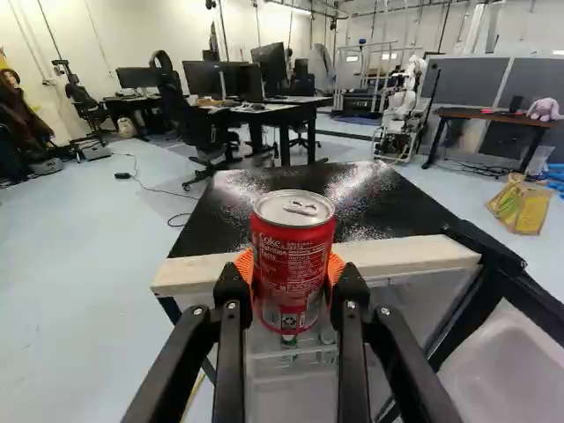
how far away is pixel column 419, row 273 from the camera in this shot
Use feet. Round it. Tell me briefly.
The depth is 1 ft.
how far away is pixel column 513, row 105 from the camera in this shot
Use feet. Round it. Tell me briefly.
The depth is 7 ft.
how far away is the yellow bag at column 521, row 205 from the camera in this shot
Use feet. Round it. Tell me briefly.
The depth is 5 ft.
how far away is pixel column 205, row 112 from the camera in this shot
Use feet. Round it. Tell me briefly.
The depth is 6 ft.
